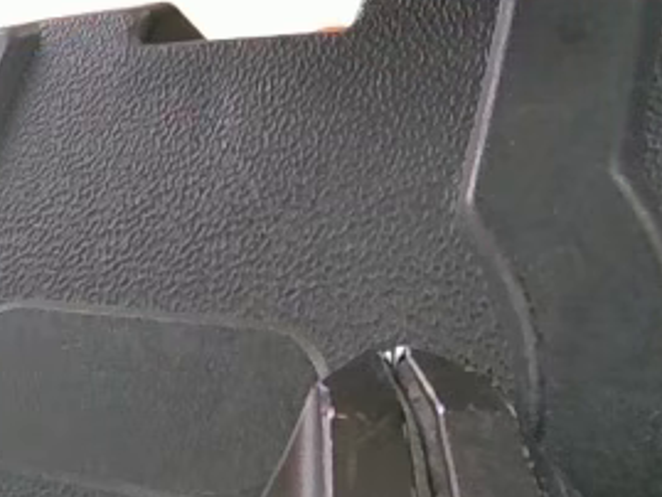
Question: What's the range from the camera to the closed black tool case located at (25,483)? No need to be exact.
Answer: 12cm

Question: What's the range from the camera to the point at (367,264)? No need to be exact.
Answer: 12cm

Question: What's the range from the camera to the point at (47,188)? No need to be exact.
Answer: 14cm

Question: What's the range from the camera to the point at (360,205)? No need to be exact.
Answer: 12cm

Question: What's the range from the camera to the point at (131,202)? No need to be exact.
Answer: 14cm

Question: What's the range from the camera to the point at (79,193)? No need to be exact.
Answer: 14cm

